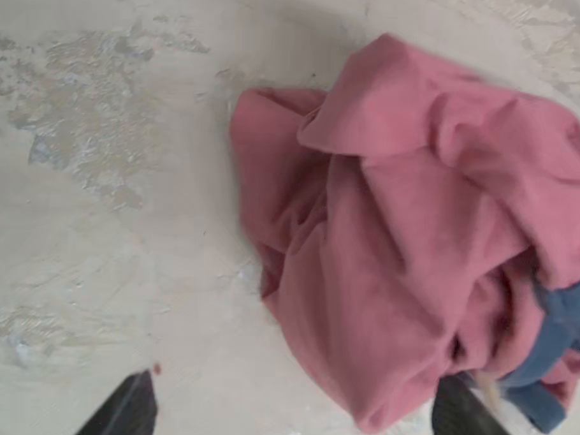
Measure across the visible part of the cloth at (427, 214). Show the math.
True size ≈ 15.0 cm
Edge pixels: (355, 53), (499, 376)
Apparent size = √((499 - 355)² + (376 - 53)²) = 354 px
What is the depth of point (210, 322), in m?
0.232
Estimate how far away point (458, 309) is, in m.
0.145
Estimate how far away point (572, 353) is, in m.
0.233
